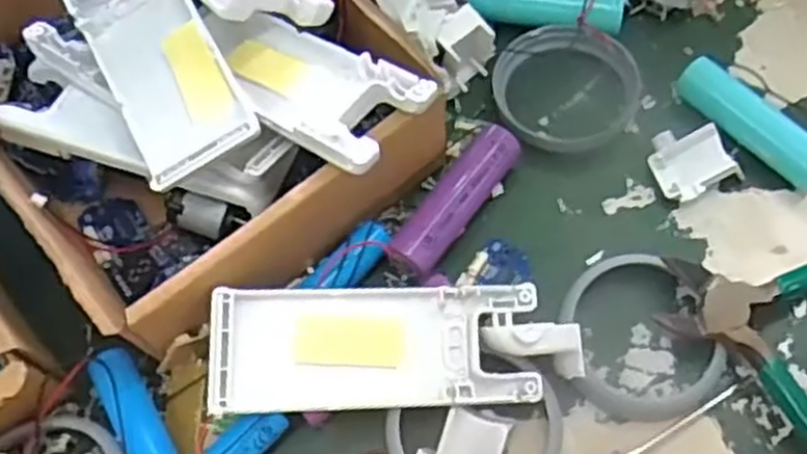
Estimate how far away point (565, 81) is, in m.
0.33
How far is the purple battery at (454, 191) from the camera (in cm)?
30.9
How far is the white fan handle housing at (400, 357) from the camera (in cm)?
27.3
